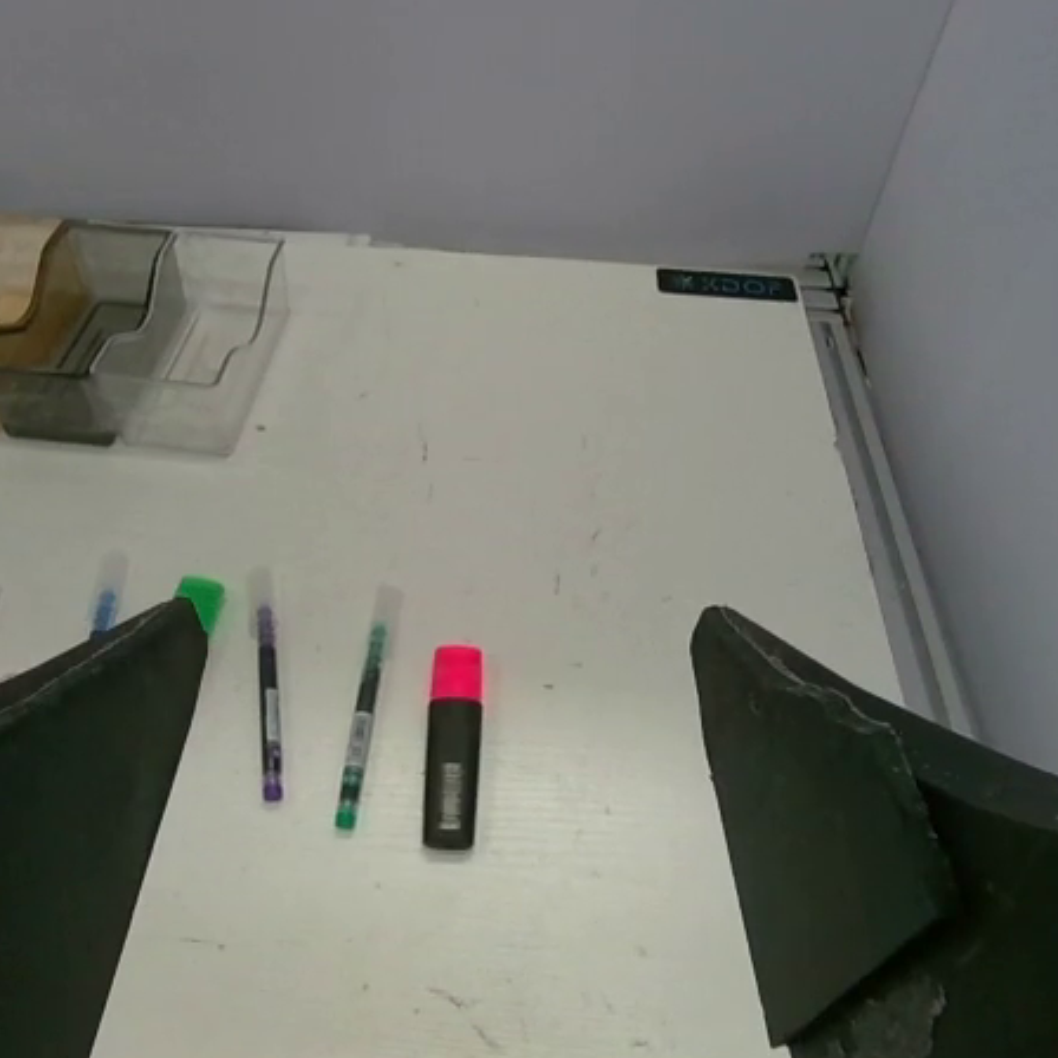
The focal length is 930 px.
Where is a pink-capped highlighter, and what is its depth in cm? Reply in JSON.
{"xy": [454, 719], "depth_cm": 46.5}
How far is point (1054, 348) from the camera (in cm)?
47.8
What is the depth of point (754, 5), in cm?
63.2
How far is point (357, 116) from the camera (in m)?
0.712
